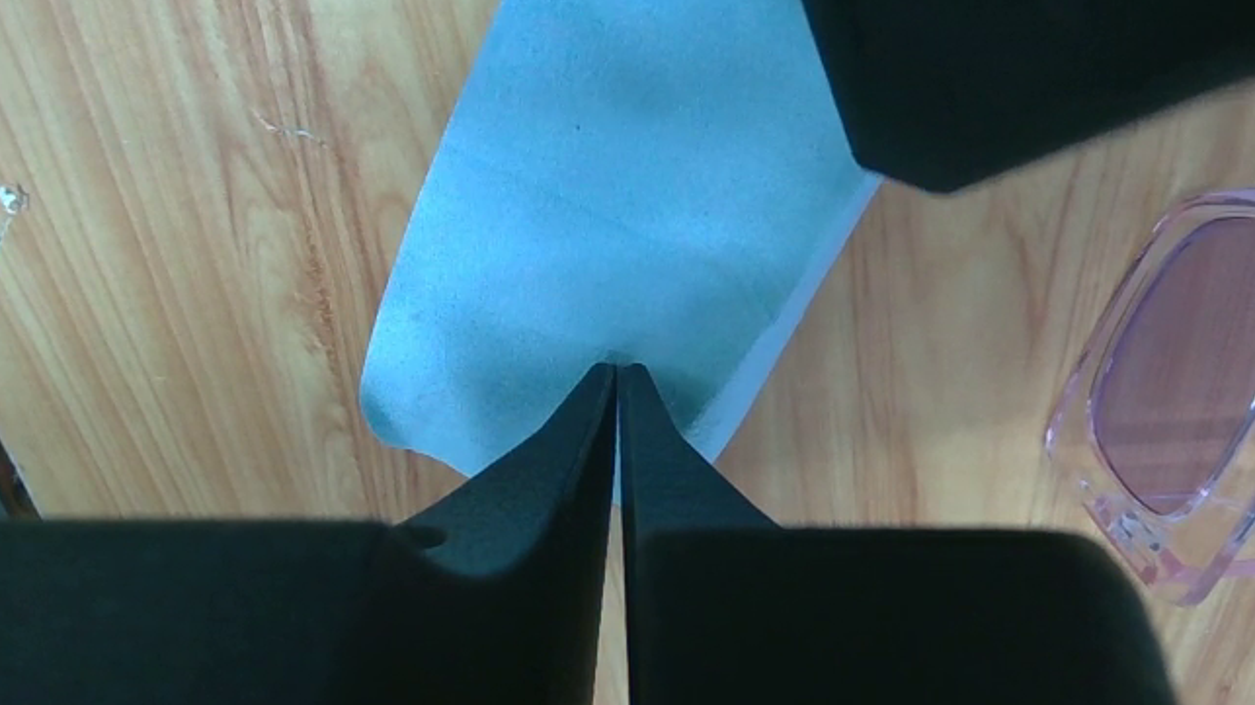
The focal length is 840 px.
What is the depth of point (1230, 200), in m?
0.149
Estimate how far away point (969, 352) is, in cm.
15.9
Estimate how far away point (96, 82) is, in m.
0.121
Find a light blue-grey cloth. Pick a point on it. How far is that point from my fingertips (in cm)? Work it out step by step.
Where the fingertips would meet: pixel (616, 382), depth ≈ 14.9 cm
Light blue-grey cloth: pixel (648, 190), depth ≈ 13.5 cm
Forward = object depth − fingertip depth = 13.5 − 14.9 = -1.4 cm
Right of the fingertips ≈ 0.6 cm
Down from the fingertips ≈ -3.3 cm
Distance = √(forward² + right² + down²) = √((-1.4)² + 0.6² + (-3.3)²) = 3.6 cm
